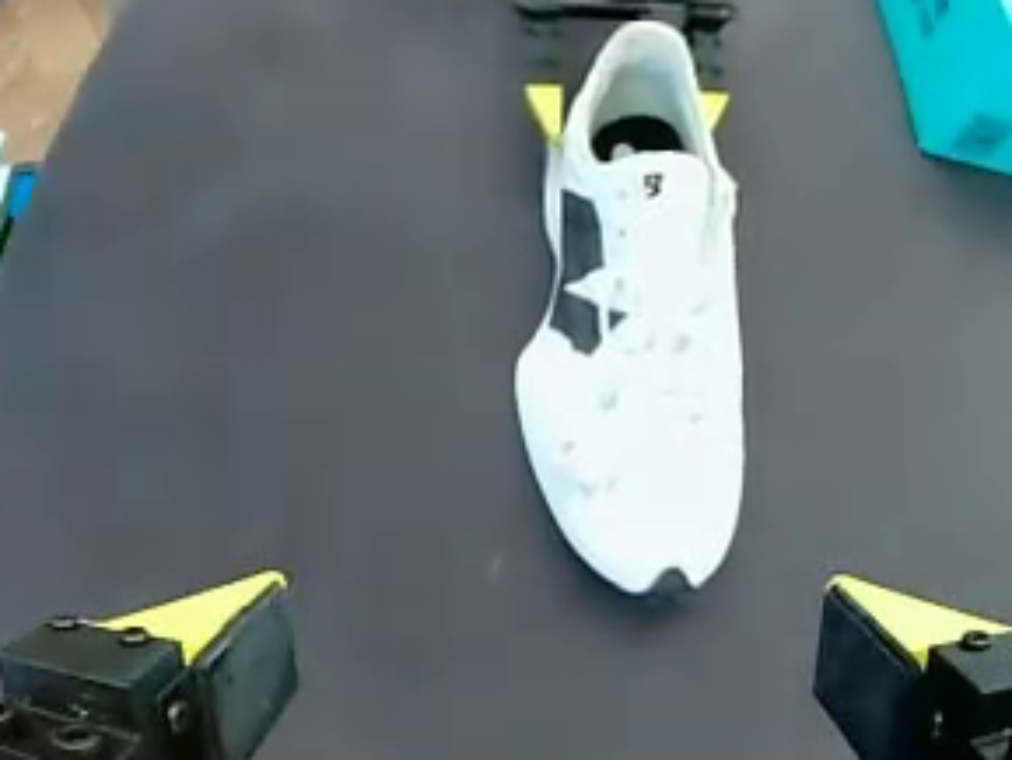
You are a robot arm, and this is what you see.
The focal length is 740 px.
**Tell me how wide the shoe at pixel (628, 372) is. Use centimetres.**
9.4 centimetres

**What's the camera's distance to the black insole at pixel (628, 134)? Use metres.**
0.421 metres

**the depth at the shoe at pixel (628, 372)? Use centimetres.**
33.2 centimetres

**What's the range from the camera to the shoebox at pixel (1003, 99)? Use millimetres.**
442 millimetres

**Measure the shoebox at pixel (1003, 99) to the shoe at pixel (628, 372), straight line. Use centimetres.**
35.6 centimetres

